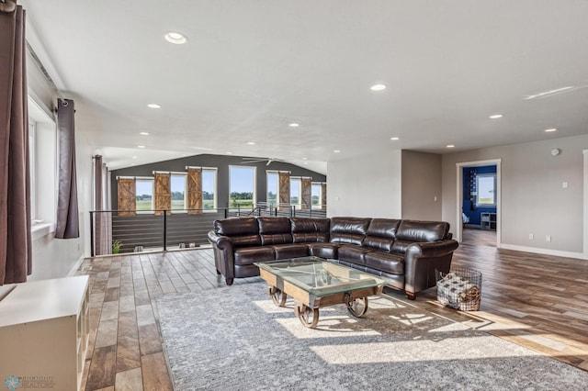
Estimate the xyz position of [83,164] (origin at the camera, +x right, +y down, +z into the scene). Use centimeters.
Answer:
(-396, -58, 569)

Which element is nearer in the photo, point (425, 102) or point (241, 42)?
point (241, 42)

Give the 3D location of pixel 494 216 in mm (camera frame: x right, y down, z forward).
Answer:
(7342, 756, 11086)

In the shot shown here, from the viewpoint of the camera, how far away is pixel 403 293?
152 inches

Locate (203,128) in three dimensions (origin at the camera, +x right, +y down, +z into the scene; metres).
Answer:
(-1.63, -1.20, 5.46)

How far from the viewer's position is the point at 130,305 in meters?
3.45

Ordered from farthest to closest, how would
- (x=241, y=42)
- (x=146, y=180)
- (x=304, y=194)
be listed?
(x=304, y=194), (x=146, y=180), (x=241, y=42)

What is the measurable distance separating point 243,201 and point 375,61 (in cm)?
1083

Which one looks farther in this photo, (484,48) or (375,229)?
(375,229)

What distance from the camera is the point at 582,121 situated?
4805 mm

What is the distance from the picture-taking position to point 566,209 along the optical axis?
6117mm

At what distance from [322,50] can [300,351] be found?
2.42 metres

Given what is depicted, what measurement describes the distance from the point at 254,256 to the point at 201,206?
8398mm

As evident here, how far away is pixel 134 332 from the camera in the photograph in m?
2.76

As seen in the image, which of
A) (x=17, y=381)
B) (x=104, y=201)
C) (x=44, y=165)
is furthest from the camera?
(x=104, y=201)

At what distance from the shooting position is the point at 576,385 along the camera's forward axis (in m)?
1.96

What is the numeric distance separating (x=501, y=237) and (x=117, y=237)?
38.7 ft

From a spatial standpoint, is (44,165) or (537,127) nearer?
(44,165)

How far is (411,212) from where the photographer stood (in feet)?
25.2

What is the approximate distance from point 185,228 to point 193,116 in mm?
8061

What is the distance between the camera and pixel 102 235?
8.13 metres

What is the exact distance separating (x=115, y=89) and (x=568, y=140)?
26.2 feet

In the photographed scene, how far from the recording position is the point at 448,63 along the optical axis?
8.89 ft
